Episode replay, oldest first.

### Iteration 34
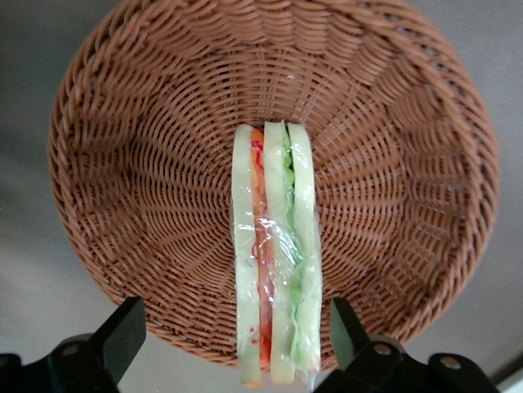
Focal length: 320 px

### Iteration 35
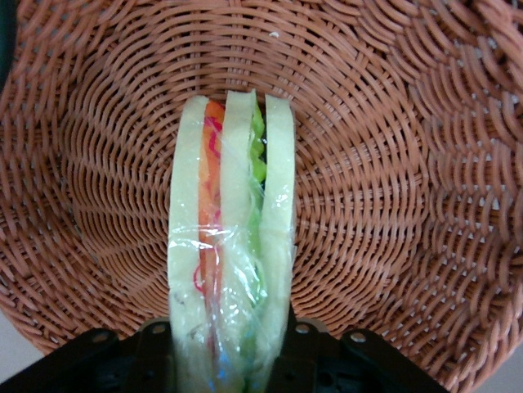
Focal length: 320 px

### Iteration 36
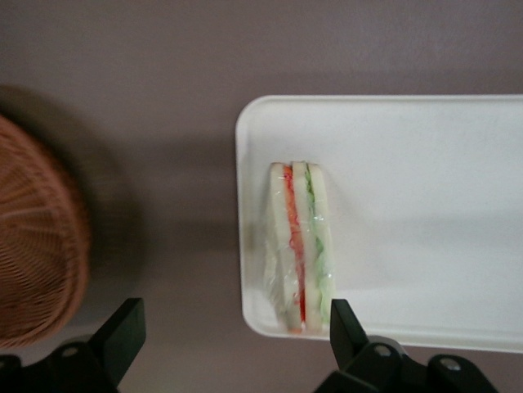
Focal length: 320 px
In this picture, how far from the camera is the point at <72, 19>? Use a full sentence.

Looking through the camera, the point at <72, 19> is about 29.0 cm away.

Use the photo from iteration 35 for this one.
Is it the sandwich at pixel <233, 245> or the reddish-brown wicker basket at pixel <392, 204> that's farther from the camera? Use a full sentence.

Between the reddish-brown wicker basket at pixel <392, 204> and the sandwich at pixel <233, 245>, the one that lies farther from the camera is the reddish-brown wicker basket.

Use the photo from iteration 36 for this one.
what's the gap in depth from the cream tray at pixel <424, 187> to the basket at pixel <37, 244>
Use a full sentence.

From the camera, the basket at pixel <37, 244> is more distant than the cream tray at pixel <424, 187> by 5.3 cm.

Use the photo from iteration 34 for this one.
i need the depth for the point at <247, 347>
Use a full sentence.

Seen from the camera, the point at <247, 347> lies at a depth of 17.3 cm.

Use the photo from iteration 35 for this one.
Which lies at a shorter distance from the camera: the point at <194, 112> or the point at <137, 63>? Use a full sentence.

Measured from the camera, the closer of the point at <194, 112> and the point at <137, 63> is the point at <194, 112>.

